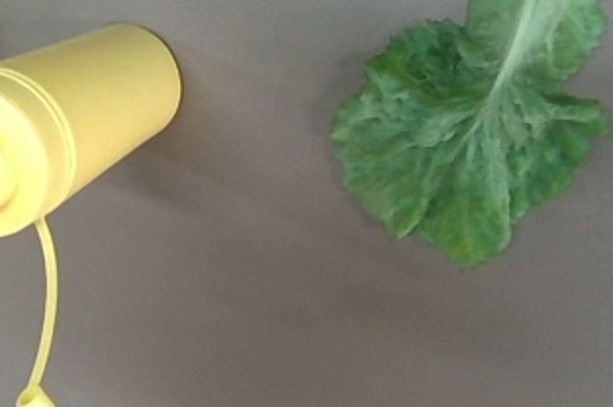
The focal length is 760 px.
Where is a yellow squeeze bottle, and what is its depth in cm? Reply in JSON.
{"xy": [2, 141], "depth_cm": 27.6}
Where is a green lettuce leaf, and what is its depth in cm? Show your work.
Pixel: (465, 134)
Endpoints: (438, 20), (577, 165)
Span in the image = √((577 - 438)² + (165 - 20)²) = 201 px
Actual span ≈ 10.0 cm
Depth = focal length × actual span / span in the image = 760 × 10.0 / 201 = 37.8 cm
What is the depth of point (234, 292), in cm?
46.3
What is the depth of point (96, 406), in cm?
53.4
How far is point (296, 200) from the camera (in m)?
0.43
